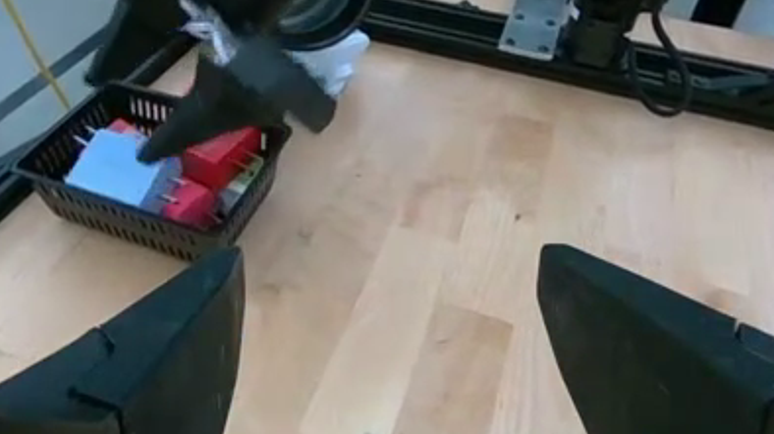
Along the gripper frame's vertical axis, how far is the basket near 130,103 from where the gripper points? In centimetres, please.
7.1 cm down.

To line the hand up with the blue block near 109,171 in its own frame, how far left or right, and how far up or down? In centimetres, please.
15.0 cm left, 9.0 cm down.

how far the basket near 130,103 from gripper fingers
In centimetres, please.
41.0 cm.

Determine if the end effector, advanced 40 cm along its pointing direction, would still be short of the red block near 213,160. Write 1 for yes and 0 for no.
0

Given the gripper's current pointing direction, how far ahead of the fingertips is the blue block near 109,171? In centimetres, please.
27.6 cm.

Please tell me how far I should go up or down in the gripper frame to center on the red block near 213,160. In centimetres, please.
8.6 cm down.

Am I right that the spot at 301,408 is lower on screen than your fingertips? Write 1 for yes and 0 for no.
1.

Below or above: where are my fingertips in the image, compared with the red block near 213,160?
Below.

